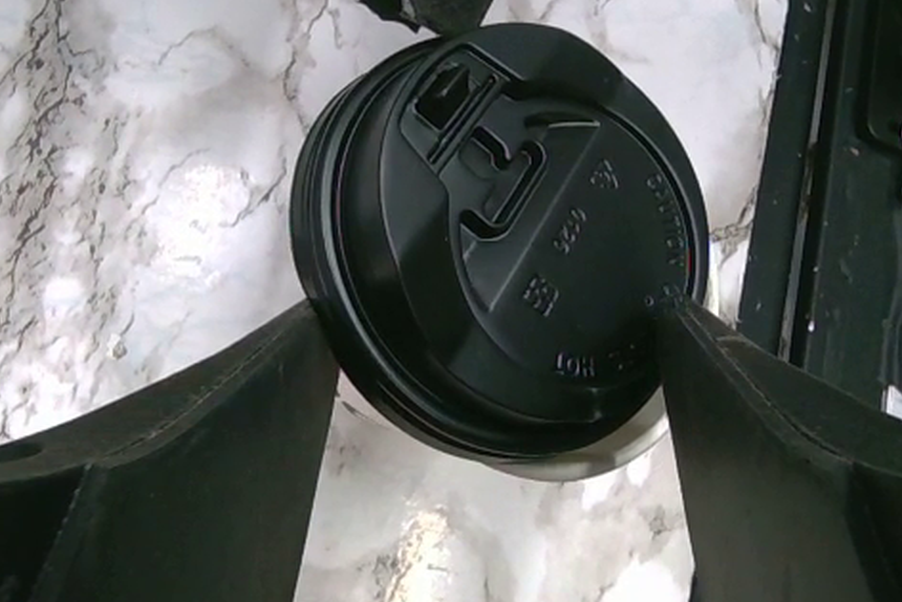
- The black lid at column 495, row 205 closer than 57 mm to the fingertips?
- Yes
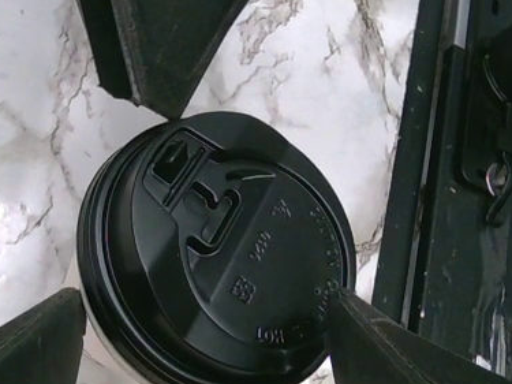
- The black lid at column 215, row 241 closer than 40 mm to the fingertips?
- Yes
